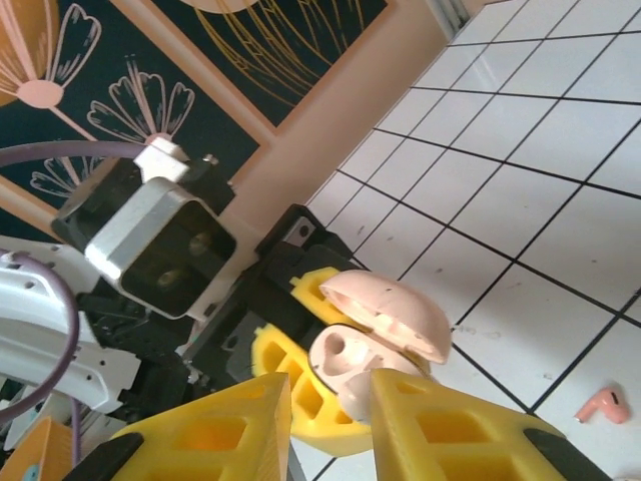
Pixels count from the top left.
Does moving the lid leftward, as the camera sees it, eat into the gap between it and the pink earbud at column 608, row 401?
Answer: no
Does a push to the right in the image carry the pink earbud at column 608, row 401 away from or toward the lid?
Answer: away from
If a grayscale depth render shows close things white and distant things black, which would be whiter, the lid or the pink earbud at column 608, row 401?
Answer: the lid
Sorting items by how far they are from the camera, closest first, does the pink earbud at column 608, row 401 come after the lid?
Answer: yes
